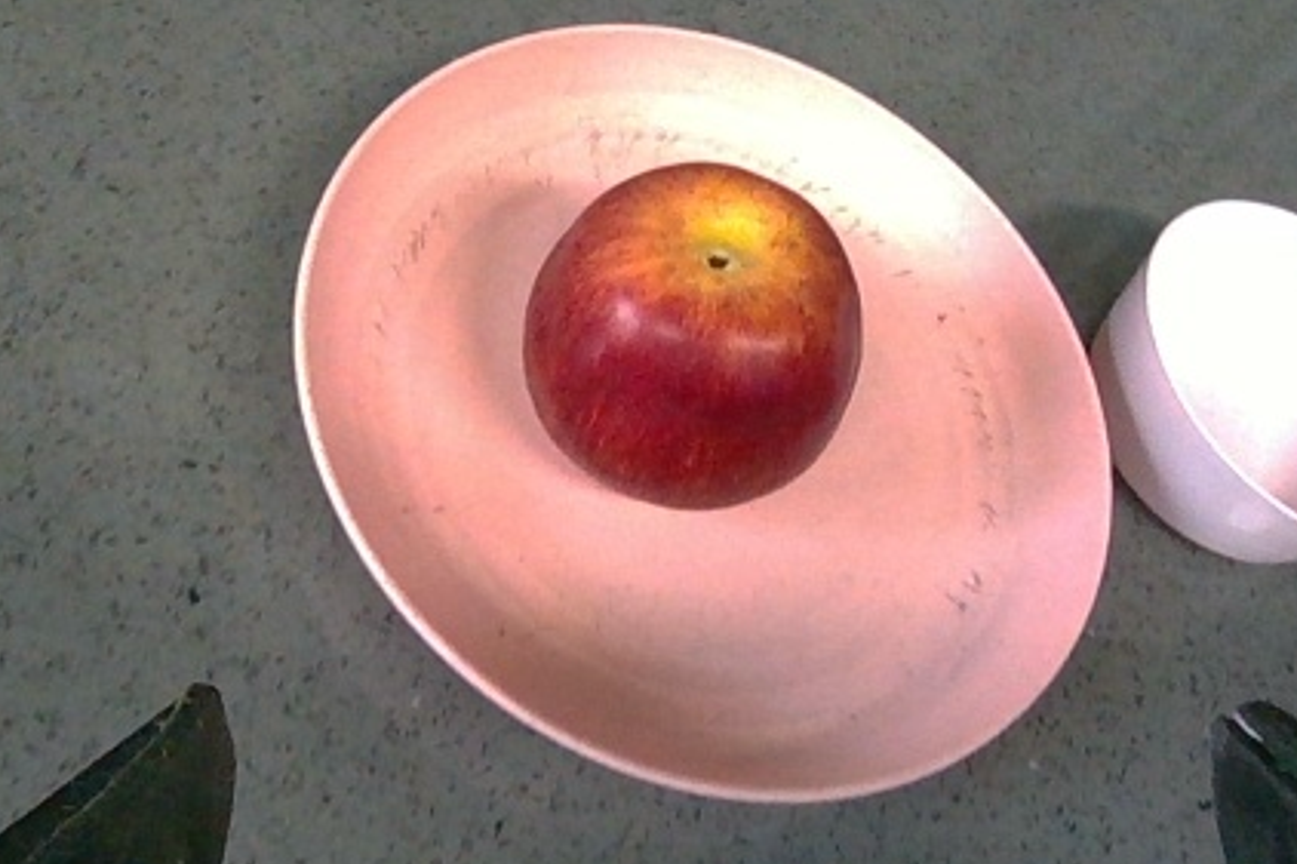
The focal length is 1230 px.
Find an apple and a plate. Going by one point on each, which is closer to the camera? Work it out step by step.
Apple: at (689, 318), depth: about 26.4 cm
Plate: at (834, 634), depth: about 31.7 cm
Compare the depths: 26.4 < 31.7
Closer: apple
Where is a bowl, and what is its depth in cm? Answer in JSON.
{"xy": [1286, 401], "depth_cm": 40.8}
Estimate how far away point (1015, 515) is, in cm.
34.0
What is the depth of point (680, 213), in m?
0.273
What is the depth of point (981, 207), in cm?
36.6
